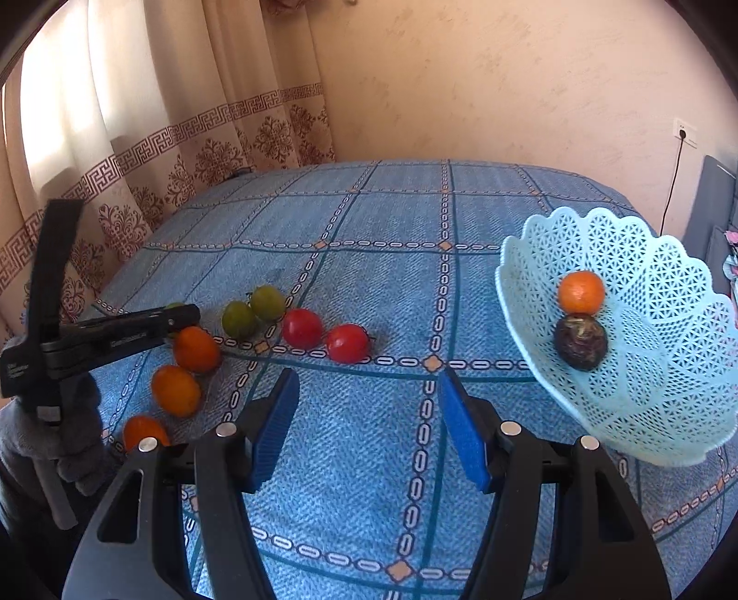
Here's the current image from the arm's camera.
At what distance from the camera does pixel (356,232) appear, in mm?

297

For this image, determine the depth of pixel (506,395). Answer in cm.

15.2

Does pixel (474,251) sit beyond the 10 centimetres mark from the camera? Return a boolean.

true

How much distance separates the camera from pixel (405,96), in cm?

82.6

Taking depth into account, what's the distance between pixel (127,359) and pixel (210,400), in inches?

5.2

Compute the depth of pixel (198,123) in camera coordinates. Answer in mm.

484

